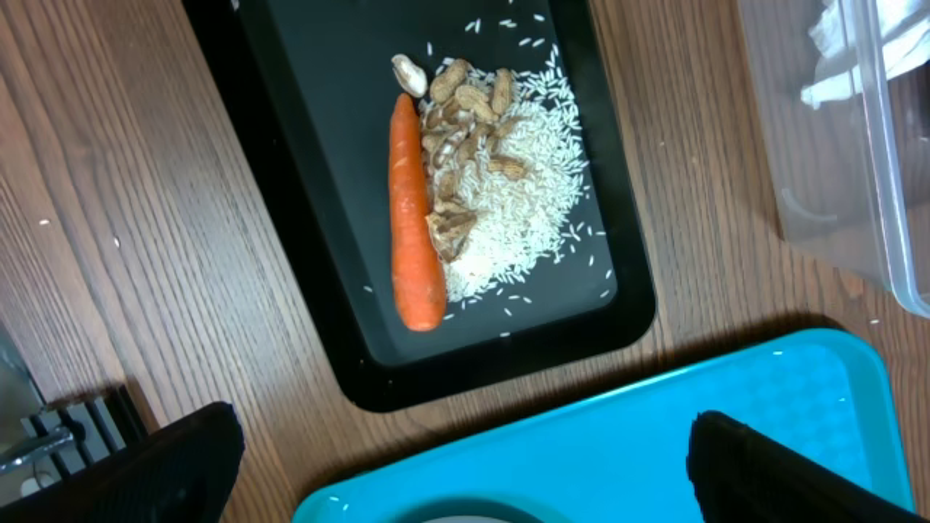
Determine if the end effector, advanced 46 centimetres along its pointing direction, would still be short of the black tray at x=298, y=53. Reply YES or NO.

NO

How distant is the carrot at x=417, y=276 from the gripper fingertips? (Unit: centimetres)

17.7 centimetres

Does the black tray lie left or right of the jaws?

left

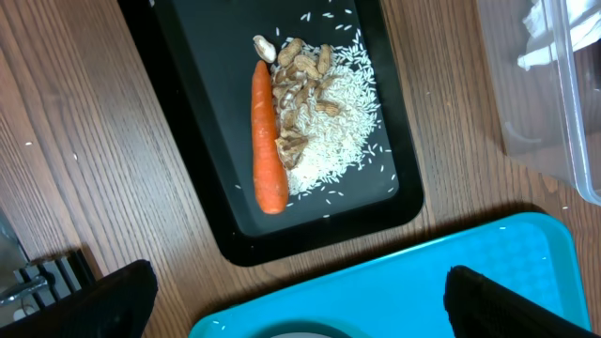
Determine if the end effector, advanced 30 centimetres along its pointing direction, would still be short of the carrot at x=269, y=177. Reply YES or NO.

NO

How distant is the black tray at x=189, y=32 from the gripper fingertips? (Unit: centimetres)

25.1 centimetres

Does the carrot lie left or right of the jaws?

left

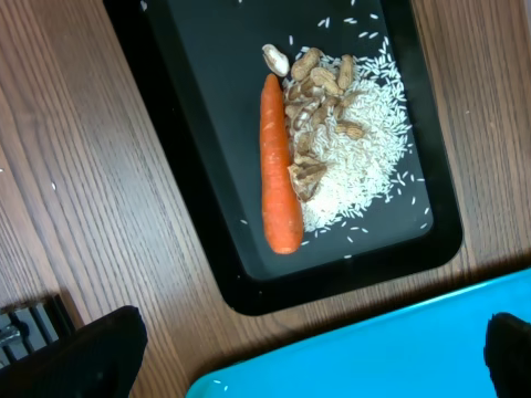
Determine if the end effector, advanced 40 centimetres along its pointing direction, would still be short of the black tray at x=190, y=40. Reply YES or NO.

NO

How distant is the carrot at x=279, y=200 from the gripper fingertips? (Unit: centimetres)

17.7 centimetres

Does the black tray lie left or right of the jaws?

left

